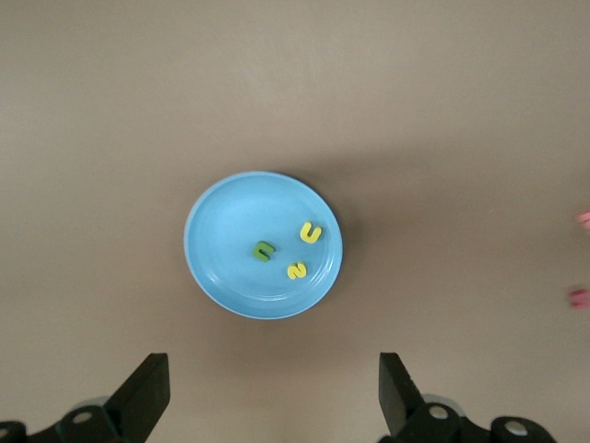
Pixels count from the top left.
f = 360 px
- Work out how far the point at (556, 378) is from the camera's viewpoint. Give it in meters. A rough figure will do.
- Depth: 0.51 m.
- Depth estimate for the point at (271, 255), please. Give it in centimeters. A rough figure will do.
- I'd say 46 cm.
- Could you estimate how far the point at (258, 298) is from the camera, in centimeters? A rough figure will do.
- That's 48 cm.
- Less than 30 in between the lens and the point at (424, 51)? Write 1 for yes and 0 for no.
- 1
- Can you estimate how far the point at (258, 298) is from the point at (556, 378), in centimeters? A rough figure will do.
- Roughly 44 cm.
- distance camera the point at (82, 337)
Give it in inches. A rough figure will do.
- Depth: 21 in.
